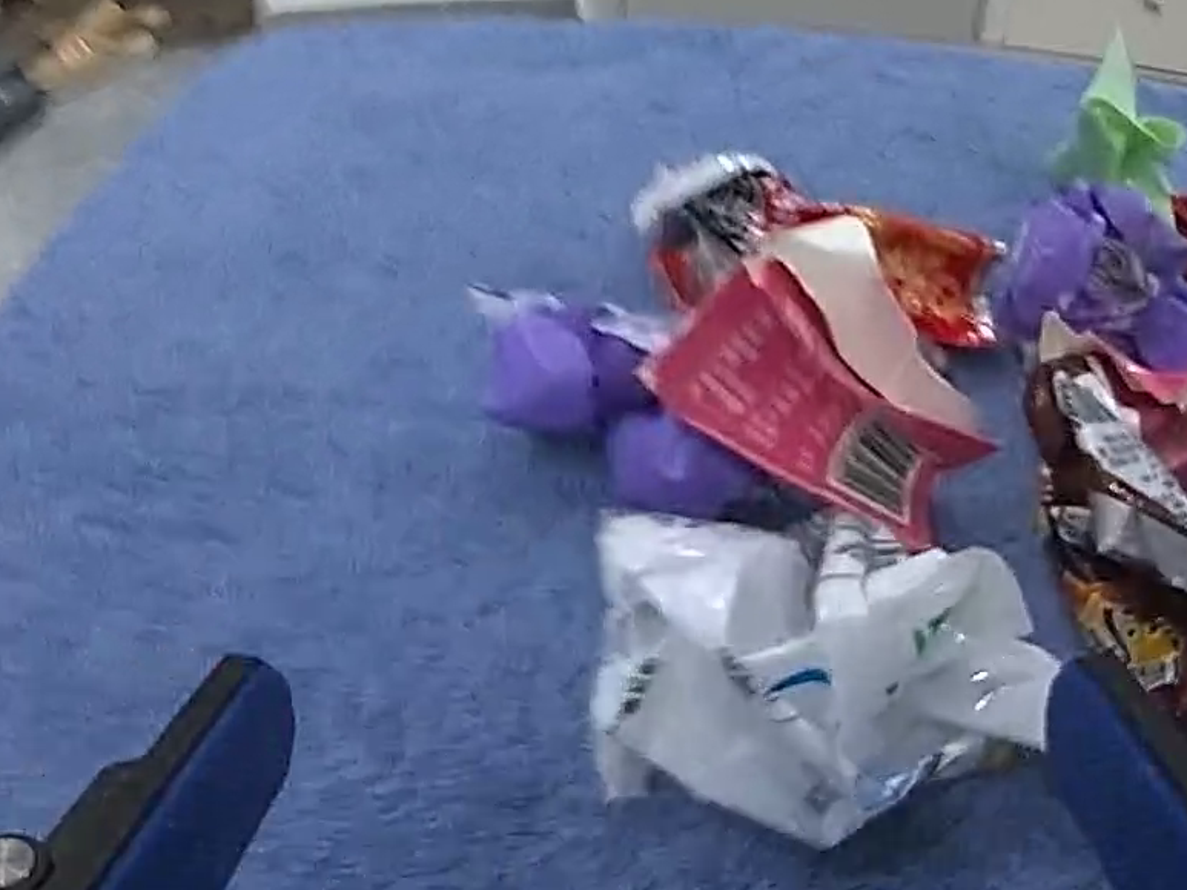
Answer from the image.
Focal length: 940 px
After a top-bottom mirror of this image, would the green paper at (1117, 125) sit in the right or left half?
right

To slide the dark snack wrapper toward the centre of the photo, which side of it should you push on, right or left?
right

